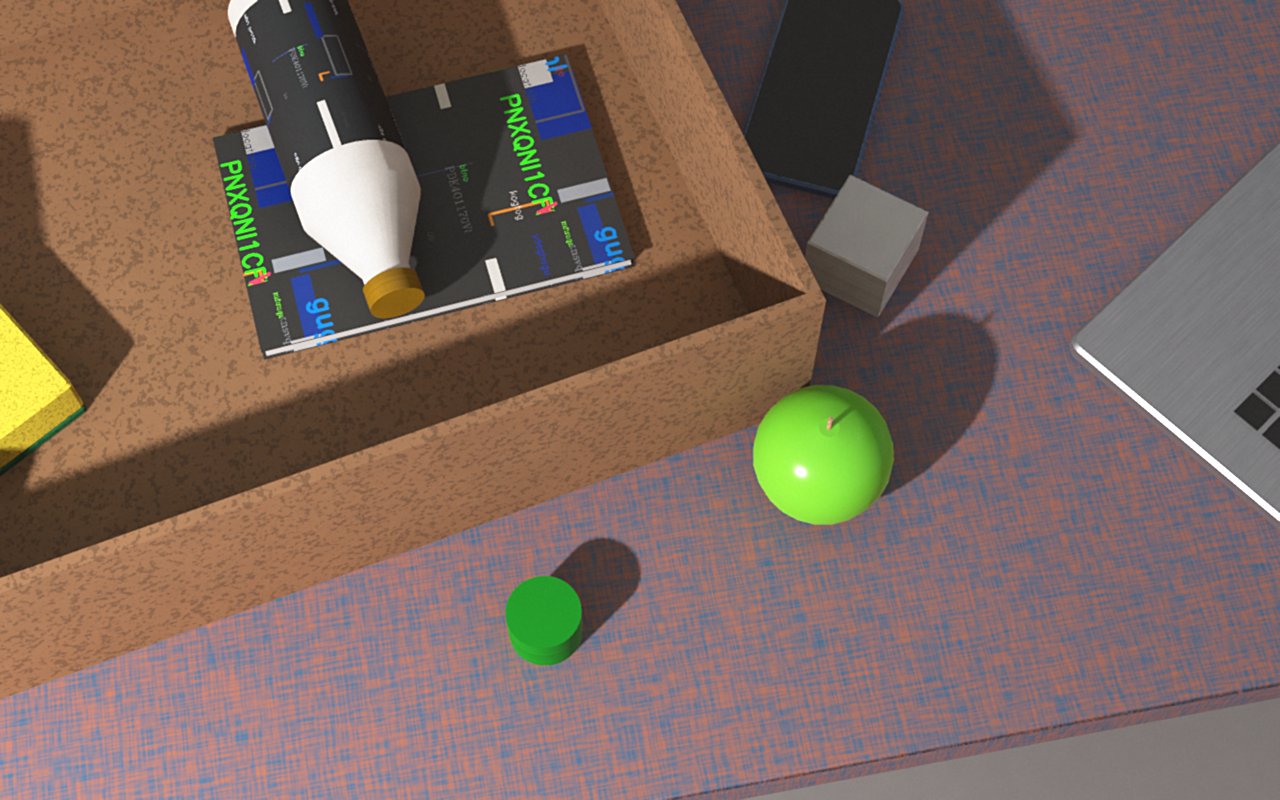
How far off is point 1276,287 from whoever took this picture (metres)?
1.035 metres from the camera.
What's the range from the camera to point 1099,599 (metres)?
Roughly 0.969 metres.
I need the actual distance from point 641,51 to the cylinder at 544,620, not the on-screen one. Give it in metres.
Looks like 0.342 metres.
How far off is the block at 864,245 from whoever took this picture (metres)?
That's 1.011 metres.
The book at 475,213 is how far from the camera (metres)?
The camera is 1.054 metres from the book at 475,213.
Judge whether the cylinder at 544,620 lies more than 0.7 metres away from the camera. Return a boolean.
True
